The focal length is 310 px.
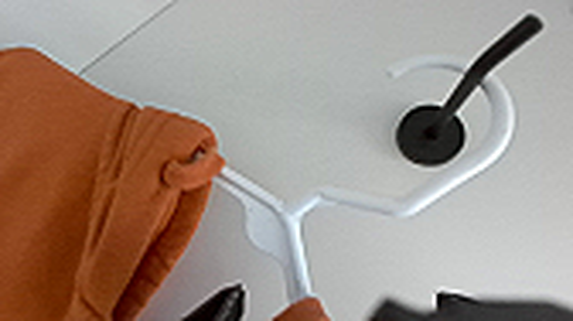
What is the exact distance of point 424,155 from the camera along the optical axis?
21.4 cm

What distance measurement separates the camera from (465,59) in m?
0.224

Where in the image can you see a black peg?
(465, 90)

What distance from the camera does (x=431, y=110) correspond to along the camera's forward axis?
21.7 centimetres

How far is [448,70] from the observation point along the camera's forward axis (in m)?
0.224

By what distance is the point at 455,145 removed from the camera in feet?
0.695
